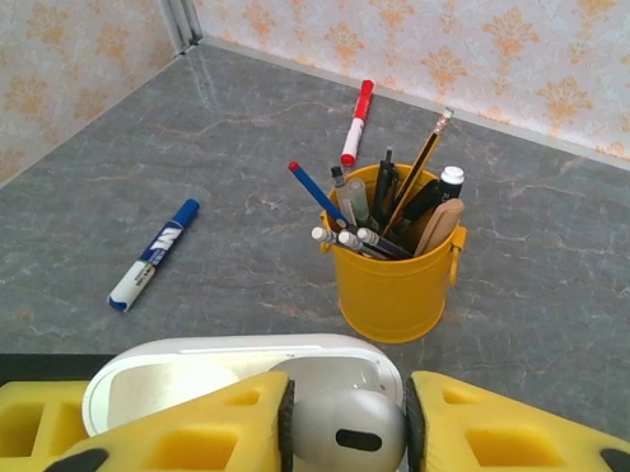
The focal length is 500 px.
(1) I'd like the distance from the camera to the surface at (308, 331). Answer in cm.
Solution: 42.6
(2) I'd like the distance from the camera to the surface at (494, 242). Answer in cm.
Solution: 45.9
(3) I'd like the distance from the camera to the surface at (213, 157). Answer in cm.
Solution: 57.8
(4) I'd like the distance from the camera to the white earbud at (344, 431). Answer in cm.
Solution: 8.9
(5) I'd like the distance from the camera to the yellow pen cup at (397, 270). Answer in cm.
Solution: 32.6
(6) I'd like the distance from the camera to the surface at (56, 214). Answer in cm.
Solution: 54.7
